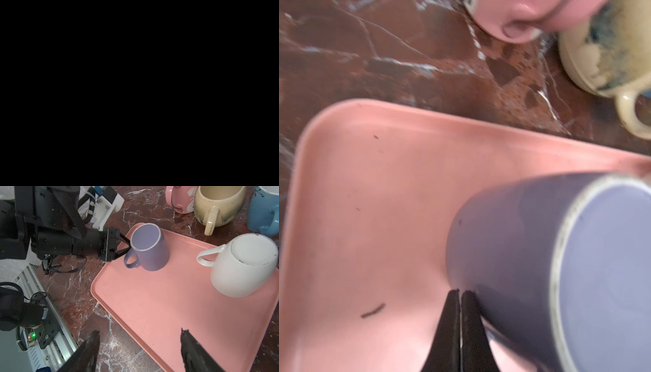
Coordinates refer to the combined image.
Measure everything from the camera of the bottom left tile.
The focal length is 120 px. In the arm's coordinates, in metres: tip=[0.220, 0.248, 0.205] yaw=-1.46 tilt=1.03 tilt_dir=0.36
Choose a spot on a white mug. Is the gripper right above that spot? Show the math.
White mug: at (241, 270)
Spot straight below the gripper: (172, 338)
Error right in the image ≈ 0.121 m
Error up in the image ≈ 0.078 m
Image right, in the arm's axes = (cos(yaw), sin(yaw)) = (cos(-1.46), sin(-1.46)) = (0.111, -0.994)
Image up, in the arm's axes = (-sin(yaw), cos(yaw)) = (0.994, 0.111)
Move = error right × image right + error up × image up = 0.121 × (0.111, -0.994) + 0.078 × (0.994, 0.111) = (0.091, -0.112) m
Goal = tip + move = (0.220, 0.248) + (0.091, -0.112) = (0.311, 0.136) m
Distance to move = √(0.091² + (-0.112)²) = 0.144 m
Lined up (within 0.02 m)? 0.144 ≥ 0.02, so no
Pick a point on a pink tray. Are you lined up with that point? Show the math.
Pink tray: at (157, 311)
Spot straight below the gripper: (172, 338)
Error right in the image ≈ -0.028 m
Error up in the image ≈ 0.052 m
Image right, in the arm's axes = (cos(yaw), sin(yaw)) = (cos(-1.46), sin(-1.46)) = (0.111, -0.994)
Image up, in the arm's axes = (-sin(yaw), cos(yaw)) = (0.994, 0.111)
Move = error right × image right + error up × image up = -0.028 × (0.111, -0.994) + 0.052 × (0.994, 0.111) = (0.049, 0.034) m
Goal = tip + move = (0.220, 0.248) + (0.049, 0.034) = (0.269, 0.282) m
Distance to move = √(0.049² + 0.034²) = 0.060 m
Lined up (within 0.02 m)? 0.060 ≥ 0.02, so no
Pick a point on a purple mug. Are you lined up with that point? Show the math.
Purple mug: at (148, 247)
Spot straight below the gripper: (172, 338)
Error right in the image ≈ -0.017 m
Error up in the image ≈ 0.160 m
Image right, in the arm's axes = (cos(yaw), sin(yaw)) = (cos(-1.46), sin(-1.46)) = (0.111, -0.994)
Image up, in the arm's axes = (-sin(yaw), cos(yaw)) = (0.994, 0.111)
Move = error right × image right + error up × image up = -0.017 × (0.111, -0.994) + 0.160 × (0.994, 0.111) = (0.157, 0.035) m
Goal = tip + move = (0.220, 0.248) + (0.157, 0.035) = (0.377, 0.283) m
Distance to move = √(0.157² + 0.035²) = 0.161 m
Lined up (within 0.02 m)? 0.161 ≥ 0.02, so no
